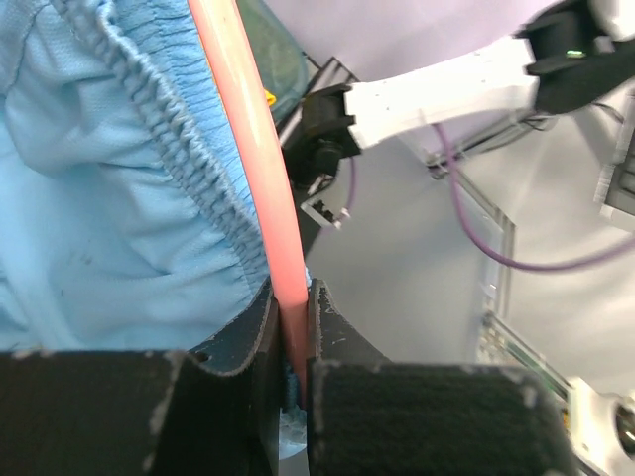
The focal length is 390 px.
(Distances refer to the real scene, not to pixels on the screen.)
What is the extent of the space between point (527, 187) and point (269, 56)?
26.42 inches

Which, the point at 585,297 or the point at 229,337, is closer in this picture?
the point at 229,337

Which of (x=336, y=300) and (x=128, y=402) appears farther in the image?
(x=336, y=300)

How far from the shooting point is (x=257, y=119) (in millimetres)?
100

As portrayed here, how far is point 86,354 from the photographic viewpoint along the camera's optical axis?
35 mm

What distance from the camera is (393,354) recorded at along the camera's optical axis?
1.913 ft

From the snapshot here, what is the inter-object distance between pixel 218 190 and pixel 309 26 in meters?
0.664

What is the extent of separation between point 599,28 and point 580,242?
0.743 m

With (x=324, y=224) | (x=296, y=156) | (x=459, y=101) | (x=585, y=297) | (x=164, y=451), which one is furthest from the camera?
(x=585, y=297)

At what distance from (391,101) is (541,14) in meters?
0.166

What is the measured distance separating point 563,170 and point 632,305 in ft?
1.601

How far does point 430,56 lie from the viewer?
673mm

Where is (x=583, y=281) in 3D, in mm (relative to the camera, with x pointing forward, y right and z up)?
(1023, 713, -108)

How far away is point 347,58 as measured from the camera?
72.7cm

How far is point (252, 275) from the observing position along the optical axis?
16.4cm

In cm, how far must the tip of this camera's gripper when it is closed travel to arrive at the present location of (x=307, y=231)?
40.9

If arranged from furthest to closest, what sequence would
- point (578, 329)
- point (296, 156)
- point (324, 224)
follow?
point (578, 329) → point (324, 224) → point (296, 156)

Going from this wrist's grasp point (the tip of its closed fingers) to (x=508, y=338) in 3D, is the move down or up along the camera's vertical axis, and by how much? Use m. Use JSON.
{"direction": "down", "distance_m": 0.170}

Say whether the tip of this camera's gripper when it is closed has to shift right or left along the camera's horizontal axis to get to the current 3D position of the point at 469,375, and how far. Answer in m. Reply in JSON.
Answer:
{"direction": "right", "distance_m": 0.019}

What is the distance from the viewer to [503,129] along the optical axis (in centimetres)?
68.3

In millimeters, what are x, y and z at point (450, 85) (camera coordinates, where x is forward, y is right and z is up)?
(410, 143, 164)

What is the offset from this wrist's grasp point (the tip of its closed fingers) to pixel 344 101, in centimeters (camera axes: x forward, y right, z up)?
(30.5, 4.0, 18.0)

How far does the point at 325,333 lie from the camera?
0.297ft

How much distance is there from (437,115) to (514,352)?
0.533 m

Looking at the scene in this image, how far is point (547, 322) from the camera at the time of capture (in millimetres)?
1194

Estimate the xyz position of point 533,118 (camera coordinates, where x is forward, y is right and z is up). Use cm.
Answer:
(64.5, 36.4, 20.5)
